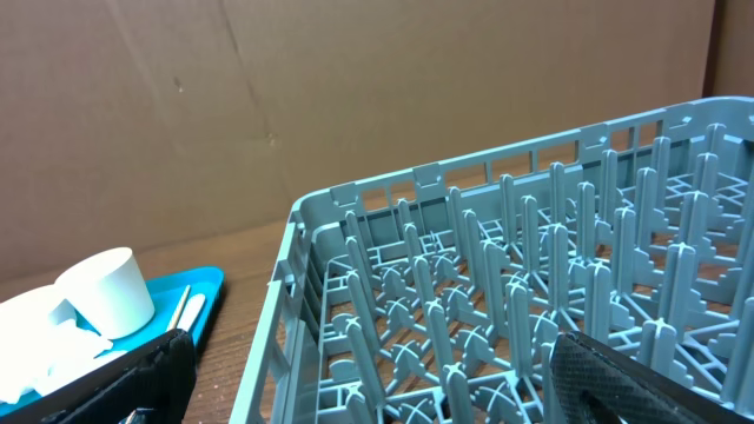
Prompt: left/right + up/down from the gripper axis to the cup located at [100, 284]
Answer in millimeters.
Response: left: 281, down: 159

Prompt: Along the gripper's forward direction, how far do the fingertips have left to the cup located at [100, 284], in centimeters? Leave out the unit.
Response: 24.8

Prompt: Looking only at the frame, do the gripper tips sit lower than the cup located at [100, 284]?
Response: yes

